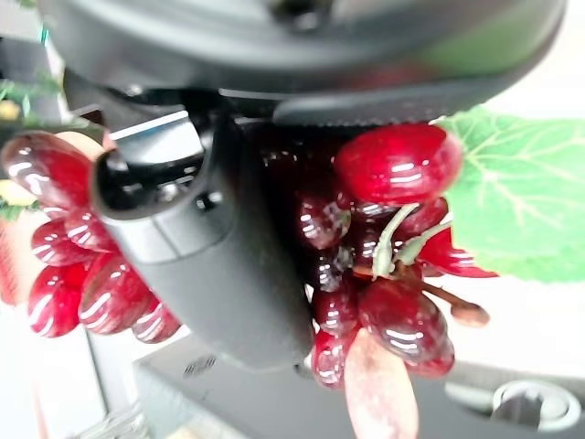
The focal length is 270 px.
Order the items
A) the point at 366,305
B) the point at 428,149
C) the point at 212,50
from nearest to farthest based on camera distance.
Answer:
the point at 212,50 < the point at 428,149 < the point at 366,305

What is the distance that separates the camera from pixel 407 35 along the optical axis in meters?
0.04

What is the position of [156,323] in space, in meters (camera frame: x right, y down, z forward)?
(-0.046, 0.033, 0.095)

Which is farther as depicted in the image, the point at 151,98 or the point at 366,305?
the point at 366,305

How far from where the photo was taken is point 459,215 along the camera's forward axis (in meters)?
0.09

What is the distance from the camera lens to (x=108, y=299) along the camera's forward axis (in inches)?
3.33

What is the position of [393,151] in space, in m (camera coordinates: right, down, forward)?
(0.024, -0.018, 0.063)

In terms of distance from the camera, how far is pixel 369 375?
96 millimetres

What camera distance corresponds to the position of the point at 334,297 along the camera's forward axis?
8.8cm

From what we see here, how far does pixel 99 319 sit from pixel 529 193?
0.13 meters

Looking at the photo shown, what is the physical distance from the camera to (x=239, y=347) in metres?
0.08

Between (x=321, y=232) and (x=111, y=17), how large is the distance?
0.06 meters

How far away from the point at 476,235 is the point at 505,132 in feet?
0.10

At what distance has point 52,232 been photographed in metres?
0.09

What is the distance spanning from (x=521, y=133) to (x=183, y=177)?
0.09 metres

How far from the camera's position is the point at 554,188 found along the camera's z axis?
76 millimetres

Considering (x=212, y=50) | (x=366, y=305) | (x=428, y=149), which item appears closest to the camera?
(x=212, y=50)

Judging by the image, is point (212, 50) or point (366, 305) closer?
point (212, 50)

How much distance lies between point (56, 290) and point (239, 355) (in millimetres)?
68

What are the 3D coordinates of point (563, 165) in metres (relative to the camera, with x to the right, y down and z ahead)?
(0.075, -0.017, 0.075)

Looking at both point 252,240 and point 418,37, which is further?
point 252,240

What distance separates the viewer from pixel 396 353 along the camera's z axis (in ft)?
0.28

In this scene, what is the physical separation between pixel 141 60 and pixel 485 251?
0.344 ft
